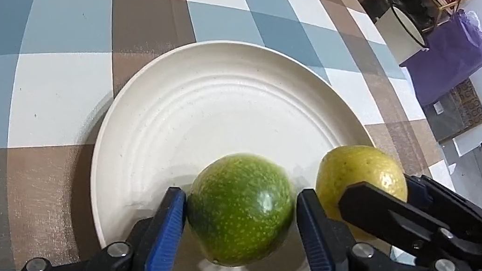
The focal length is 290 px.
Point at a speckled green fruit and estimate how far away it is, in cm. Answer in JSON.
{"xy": [240, 199], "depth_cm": 10.3}
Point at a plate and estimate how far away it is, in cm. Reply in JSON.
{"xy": [207, 101], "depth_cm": 18.2}
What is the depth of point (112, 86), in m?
0.162
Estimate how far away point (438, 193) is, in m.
0.145
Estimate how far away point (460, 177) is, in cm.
131.6
